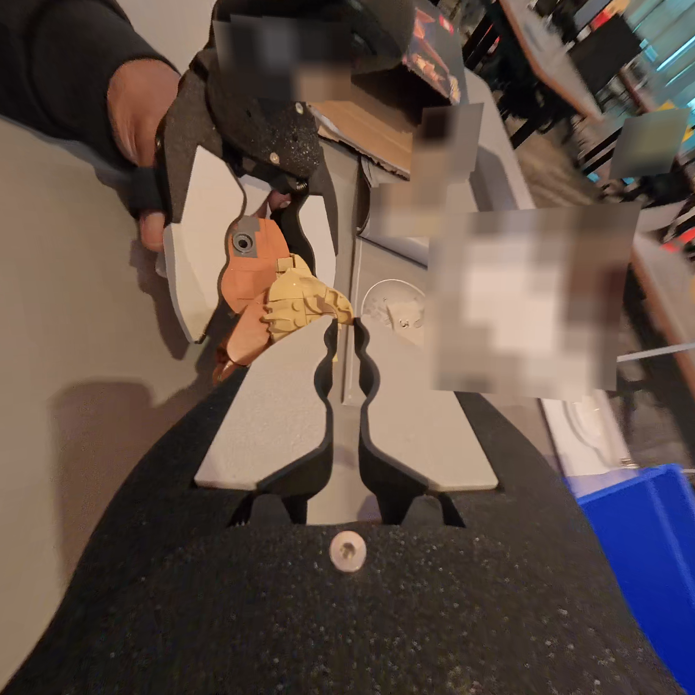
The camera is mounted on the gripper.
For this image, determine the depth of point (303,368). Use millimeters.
96 mm
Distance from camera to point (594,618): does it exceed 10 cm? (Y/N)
N
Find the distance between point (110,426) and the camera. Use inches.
7.2 in
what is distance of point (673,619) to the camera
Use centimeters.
28.7 cm
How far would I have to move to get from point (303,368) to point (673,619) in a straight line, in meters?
0.440 m
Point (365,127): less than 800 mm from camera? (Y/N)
Y
